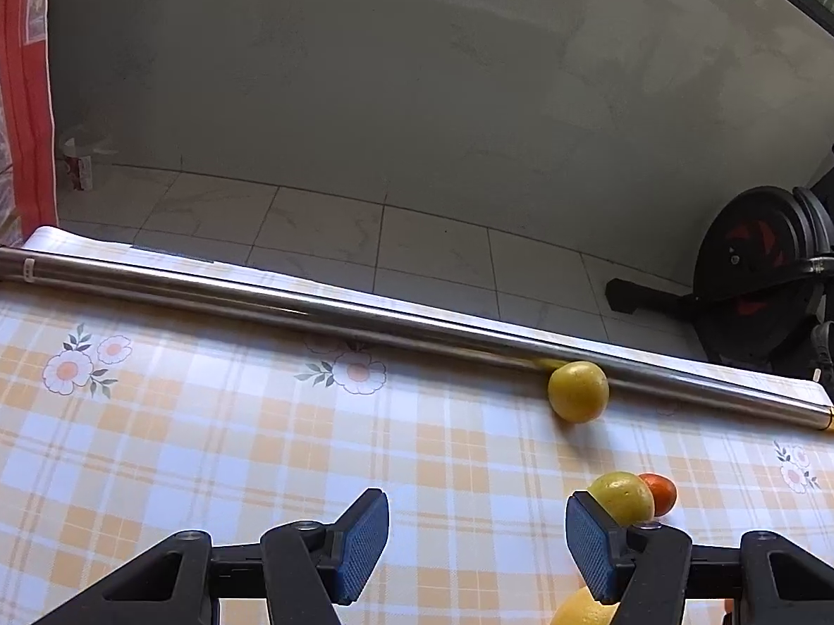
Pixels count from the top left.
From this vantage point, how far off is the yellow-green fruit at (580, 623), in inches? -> 10.0 in.
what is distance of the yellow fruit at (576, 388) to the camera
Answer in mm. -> Looks like 383 mm.
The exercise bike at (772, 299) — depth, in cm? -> 111.4 cm.
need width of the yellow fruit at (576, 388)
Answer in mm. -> I'd estimate 46 mm.
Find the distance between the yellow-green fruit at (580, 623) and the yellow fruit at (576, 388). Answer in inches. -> They're about 7.0 in apart.
